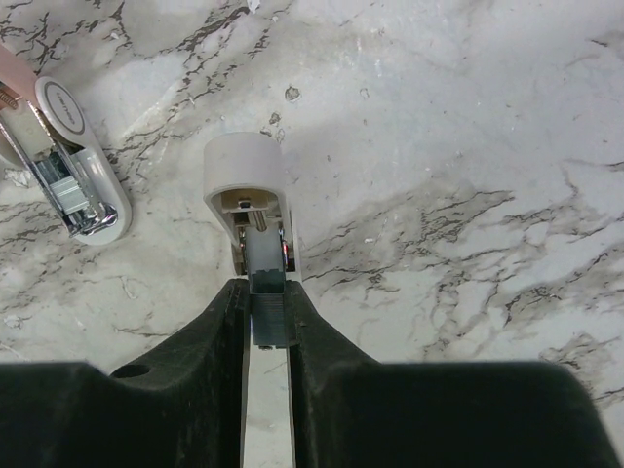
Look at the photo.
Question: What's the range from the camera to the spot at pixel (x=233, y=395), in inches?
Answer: 3.8 in

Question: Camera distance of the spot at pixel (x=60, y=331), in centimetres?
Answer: 19.0 cm

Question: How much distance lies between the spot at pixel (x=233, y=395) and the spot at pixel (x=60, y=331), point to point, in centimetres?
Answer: 13.7 cm

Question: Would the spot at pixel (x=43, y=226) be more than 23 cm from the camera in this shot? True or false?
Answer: False

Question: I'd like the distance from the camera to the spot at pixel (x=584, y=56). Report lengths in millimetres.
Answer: 171 mm

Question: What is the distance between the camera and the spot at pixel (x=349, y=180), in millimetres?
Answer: 179 mm

